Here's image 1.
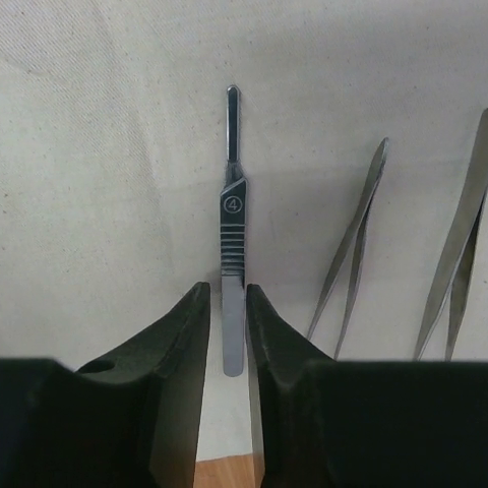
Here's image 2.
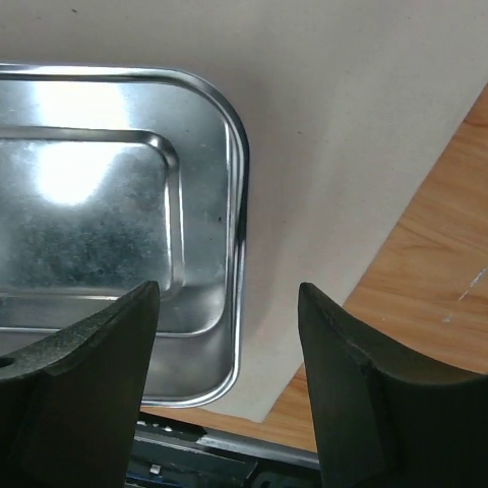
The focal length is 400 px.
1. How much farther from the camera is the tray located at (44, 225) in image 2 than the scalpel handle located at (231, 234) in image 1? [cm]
6.0 cm.
